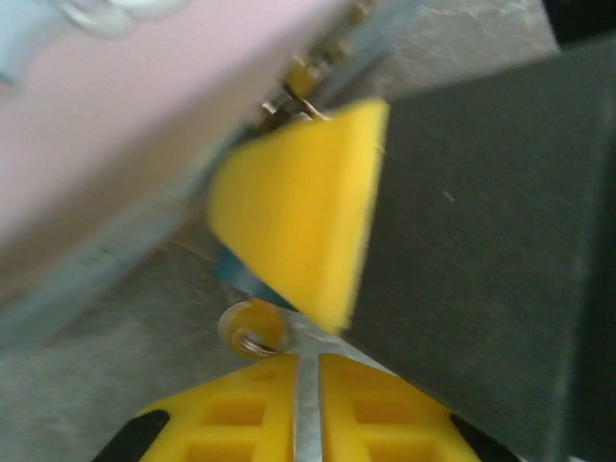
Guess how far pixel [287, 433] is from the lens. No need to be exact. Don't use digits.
Six centimetres
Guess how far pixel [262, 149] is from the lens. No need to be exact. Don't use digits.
Seven centimetres
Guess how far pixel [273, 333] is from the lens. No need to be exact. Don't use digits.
Eleven centimetres
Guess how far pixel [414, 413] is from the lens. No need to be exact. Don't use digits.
Six centimetres
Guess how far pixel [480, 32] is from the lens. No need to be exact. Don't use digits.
Sixteen centimetres
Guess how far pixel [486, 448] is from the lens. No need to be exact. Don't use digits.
Five centimetres
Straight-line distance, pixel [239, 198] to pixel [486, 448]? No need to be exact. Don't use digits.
Six centimetres
